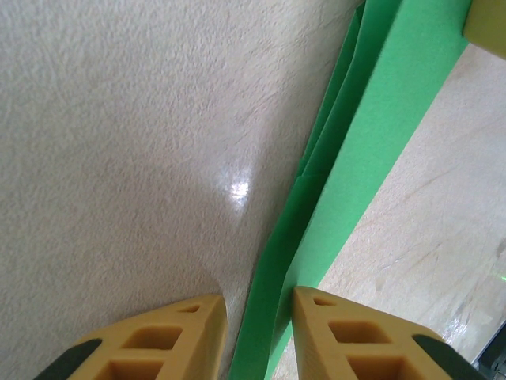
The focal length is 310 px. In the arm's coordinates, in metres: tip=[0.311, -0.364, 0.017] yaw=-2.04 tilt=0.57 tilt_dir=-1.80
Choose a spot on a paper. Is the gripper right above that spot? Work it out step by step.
Paper: at (383, 98)
Where the gripper would land: (252, 300)
Error right in the image ≈ 0.044 m
Error up in the image ≈ 0.059 m
Image right, in the arm's axes = (cos(yaw), sin(yaw)) = (cos(-2.04), sin(-2.04)) = (-0.452, -0.892)
Image up, in the arm's axes = (-sin(yaw), cos(yaw)) = (0.892, -0.452)
Move = error right * image right + error up * image up = 0.044 * (-0.452, -0.892) + 0.059 * (0.892, -0.452) = (0.033, -0.066) m
Target = tip + move = (0.311, -0.364) + (0.033, -0.066) = (0.344, -0.430) m
Distance to move = sqrt(0.033^2 + (-0.066)^2) = 0.074 m
Lined up (within 0.02 m)? 0.074 >= 0.02, so no
